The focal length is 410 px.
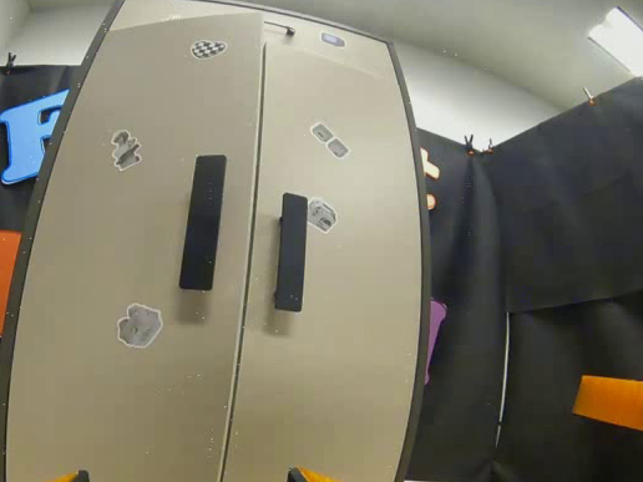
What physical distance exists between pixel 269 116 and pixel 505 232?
3.820ft

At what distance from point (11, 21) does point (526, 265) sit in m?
2.453

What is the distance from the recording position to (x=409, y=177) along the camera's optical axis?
60.2cm

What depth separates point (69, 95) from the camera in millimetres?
457

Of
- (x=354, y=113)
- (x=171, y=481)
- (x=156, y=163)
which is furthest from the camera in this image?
(x=354, y=113)

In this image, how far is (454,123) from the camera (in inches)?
65.49

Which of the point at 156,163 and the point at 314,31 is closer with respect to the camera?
the point at 156,163

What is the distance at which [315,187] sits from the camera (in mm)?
517

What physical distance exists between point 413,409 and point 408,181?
365 millimetres

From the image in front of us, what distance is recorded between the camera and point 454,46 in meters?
2.045

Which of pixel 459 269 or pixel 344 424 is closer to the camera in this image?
pixel 344 424

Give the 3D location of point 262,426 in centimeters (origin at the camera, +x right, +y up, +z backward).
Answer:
(-5.6, -23.4, -39.8)

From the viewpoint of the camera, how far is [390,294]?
1.719ft

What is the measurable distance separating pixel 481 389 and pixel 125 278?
1.258 metres

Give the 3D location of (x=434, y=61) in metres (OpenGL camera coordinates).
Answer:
(0.682, 1.087, -1.900)

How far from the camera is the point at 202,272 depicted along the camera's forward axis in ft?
1.314

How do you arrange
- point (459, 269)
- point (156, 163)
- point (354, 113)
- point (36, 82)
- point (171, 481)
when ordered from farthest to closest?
point (459, 269) > point (36, 82) > point (354, 113) > point (156, 163) > point (171, 481)

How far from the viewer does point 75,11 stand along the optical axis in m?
1.423

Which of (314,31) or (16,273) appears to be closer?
(16,273)

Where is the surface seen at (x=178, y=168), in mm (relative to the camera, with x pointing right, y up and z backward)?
(-161, 101, -442)

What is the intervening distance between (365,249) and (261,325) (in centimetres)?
18.4

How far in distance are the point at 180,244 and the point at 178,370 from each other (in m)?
0.155

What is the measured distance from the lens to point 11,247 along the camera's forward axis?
2.421 ft
